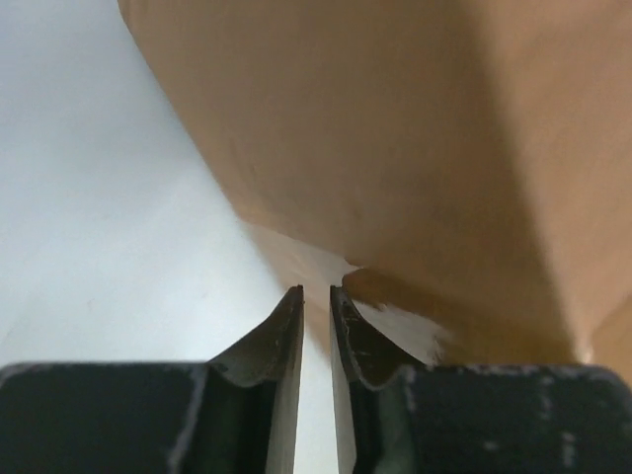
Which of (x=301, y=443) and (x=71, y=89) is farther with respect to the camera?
(x=301, y=443)

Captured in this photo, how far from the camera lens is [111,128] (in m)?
0.22

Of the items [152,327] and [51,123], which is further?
[152,327]

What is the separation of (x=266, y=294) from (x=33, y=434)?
248mm

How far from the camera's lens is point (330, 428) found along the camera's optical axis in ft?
1.06

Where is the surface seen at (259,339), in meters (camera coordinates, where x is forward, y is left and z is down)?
(0.093, 0.014, 0.024)

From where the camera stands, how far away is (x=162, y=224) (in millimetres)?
240

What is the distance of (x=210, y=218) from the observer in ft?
0.83

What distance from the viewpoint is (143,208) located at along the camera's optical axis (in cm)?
23.4

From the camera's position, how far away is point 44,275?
0.718ft

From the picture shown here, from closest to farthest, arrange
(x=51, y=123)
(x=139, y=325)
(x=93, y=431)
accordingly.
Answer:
(x=93, y=431) → (x=51, y=123) → (x=139, y=325)

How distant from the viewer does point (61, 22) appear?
0.20 metres

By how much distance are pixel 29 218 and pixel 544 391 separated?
0.25 m

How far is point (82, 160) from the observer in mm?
216

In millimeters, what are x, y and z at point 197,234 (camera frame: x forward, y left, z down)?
(250, 79, -4)

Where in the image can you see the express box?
(395,129)

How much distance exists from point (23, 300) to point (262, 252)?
0.14m

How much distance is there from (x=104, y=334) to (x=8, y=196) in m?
0.09
